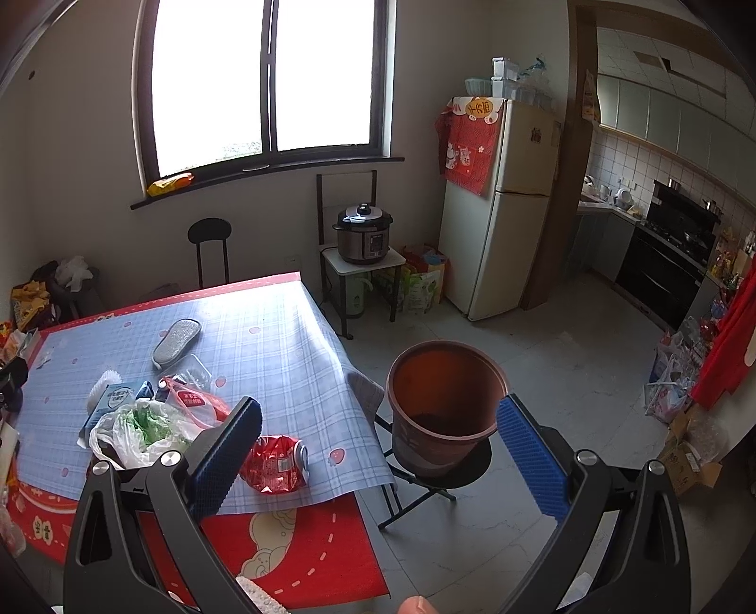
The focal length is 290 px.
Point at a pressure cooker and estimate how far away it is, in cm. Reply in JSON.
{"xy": [360, 226], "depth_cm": 134.7}
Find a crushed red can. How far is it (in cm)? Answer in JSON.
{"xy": [274, 467], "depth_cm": 35.0}
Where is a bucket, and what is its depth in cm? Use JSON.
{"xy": [444, 388], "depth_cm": 68.9}
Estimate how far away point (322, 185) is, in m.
1.501
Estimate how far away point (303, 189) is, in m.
1.468
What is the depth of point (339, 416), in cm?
42.5
